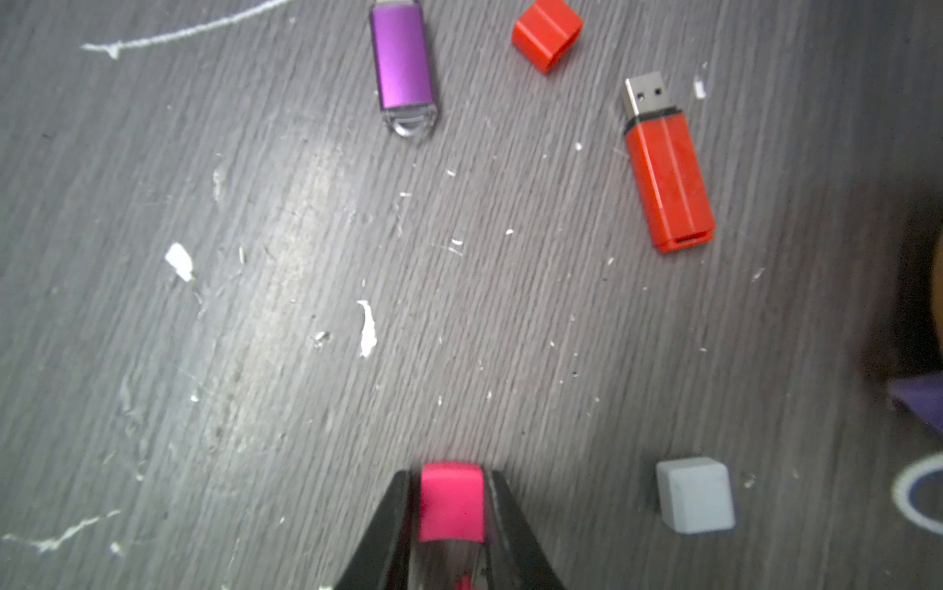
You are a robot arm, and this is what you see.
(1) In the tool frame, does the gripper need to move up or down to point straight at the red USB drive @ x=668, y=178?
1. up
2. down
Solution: 1
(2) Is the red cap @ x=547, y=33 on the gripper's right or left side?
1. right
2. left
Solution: 1
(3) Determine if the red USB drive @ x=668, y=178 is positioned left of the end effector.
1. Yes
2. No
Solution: 2
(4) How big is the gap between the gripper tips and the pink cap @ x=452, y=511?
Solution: 0.8 cm
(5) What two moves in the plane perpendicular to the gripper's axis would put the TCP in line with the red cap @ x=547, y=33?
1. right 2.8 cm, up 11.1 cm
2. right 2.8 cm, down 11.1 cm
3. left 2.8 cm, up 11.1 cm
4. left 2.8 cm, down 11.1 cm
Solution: 1
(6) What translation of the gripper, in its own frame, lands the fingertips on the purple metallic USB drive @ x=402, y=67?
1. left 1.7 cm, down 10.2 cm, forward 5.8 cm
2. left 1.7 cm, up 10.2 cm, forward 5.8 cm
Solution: 2
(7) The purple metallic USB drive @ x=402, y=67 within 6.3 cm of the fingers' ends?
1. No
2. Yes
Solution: 1
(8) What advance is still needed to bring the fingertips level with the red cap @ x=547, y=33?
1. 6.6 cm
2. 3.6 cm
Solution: 1
